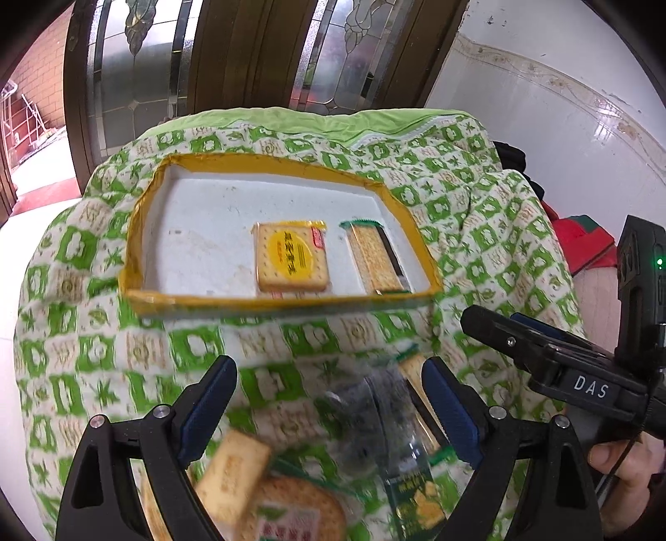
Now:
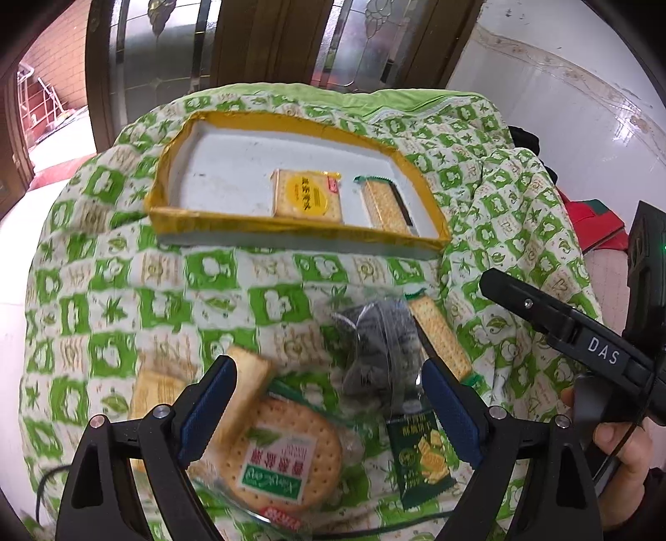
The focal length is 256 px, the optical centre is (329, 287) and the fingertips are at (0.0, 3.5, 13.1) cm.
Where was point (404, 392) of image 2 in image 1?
[399, 453]
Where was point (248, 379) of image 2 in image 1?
[251, 463]
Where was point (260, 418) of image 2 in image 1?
[266, 497]
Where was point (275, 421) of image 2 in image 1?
[280, 498]
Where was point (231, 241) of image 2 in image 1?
[215, 314]
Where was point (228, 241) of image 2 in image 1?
[212, 314]
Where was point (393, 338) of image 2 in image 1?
[387, 409]
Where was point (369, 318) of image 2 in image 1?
[362, 399]
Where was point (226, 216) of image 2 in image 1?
[205, 300]
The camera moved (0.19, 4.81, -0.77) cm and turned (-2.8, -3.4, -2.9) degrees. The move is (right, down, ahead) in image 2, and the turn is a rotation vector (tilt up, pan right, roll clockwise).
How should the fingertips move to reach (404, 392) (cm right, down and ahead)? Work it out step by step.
Same point in image 1: (399, 453)
Lens distortion: too large to triangulate
Depth by eye ≈ 17.3 cm
Right of the camera ≈ 5.6 cm
Down from the camera ≈ 7.8 cm
Offset = (right, down, depth) - fingertips = (5.6, 7.8, 17.3) - (0.0, 3.5, 13.1) = (5.6, 4.3, 4.2) cm
Between the fingers? no
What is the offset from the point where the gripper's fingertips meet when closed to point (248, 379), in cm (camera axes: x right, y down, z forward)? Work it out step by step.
Same point in image 1: (251, 463)
Lens distortion: too large to triangulate
Depth by eye ≈ 14.6 cm
Right of the camera ≈ -5.0 cm
Down from the camera ≈ 5.7 cm
Offset = (right, down, depth) - fingertips = (-5.0, 5.7, 14.6) - (0.0, 3.5, 13.1) = (-5.0, 2.2, 1.5) cm
Between the fingers? no
